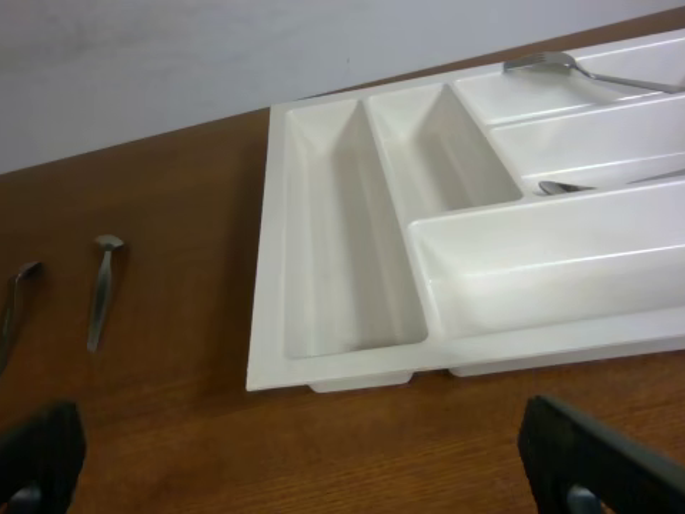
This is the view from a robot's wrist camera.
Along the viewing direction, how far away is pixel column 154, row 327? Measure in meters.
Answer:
0.322 meters.
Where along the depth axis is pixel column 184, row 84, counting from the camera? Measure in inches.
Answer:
21.3 inches.
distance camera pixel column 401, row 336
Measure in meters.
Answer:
0.286 meters.
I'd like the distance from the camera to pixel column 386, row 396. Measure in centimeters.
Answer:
26.1 centimeters.
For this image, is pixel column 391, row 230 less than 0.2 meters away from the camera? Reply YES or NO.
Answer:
NO.
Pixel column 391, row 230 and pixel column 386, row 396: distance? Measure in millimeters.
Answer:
111 millimeters.
